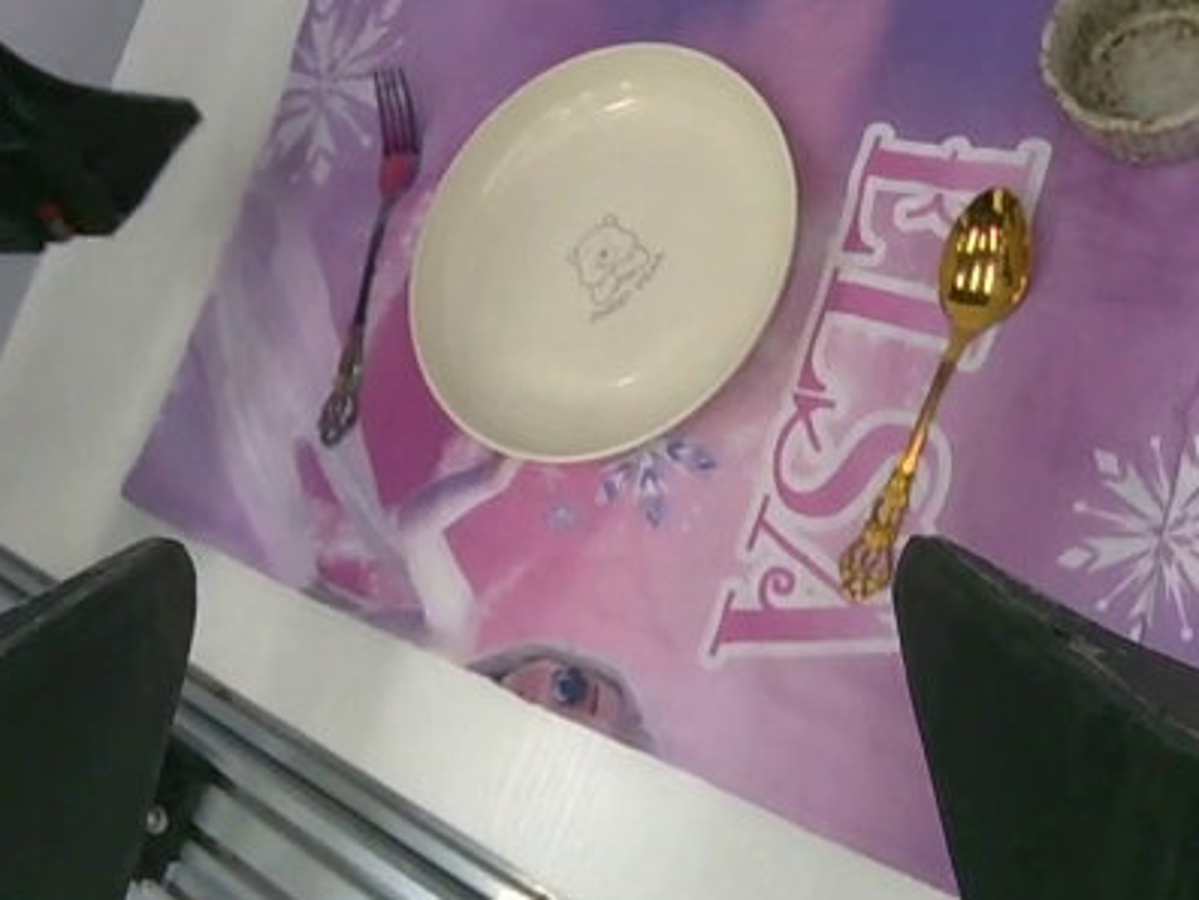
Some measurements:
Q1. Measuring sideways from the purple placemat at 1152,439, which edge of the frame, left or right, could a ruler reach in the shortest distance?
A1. right

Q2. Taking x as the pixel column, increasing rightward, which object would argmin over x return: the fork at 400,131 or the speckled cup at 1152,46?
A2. the fork

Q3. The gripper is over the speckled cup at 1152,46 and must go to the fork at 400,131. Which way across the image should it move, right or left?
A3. left

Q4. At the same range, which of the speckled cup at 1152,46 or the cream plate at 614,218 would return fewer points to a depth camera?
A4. the speckled cup

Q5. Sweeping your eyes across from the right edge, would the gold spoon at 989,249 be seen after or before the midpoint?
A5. before

